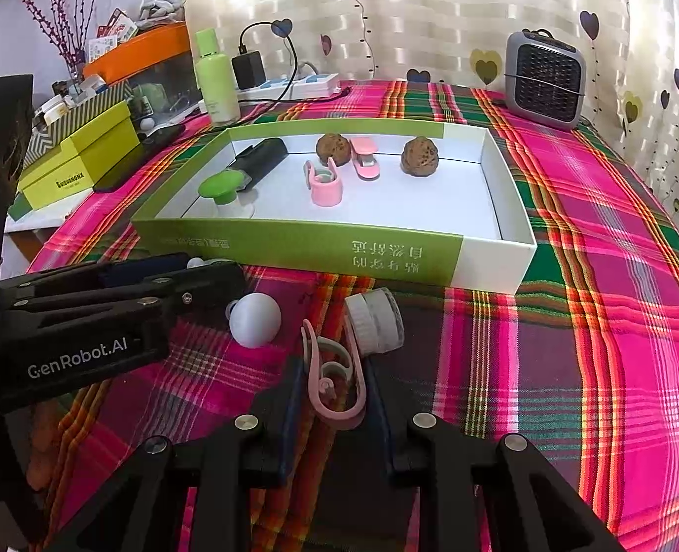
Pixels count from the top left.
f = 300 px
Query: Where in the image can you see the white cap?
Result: (375, 322)
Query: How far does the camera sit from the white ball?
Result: About 12.8 centimeters from the camera.
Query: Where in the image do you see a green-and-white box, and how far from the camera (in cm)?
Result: (397, 255), 14.3 centimeters
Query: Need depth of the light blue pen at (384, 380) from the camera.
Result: I don't see the light blue pen anywhere in the frame.
